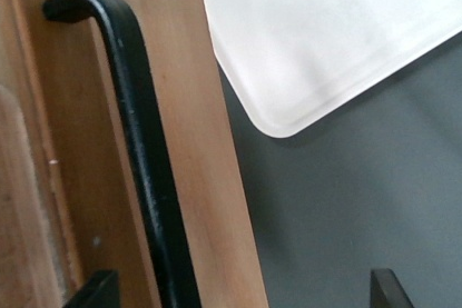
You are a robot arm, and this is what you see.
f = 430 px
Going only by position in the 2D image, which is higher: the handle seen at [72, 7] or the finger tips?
the handle seen at [72, 7]
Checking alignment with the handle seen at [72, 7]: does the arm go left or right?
left
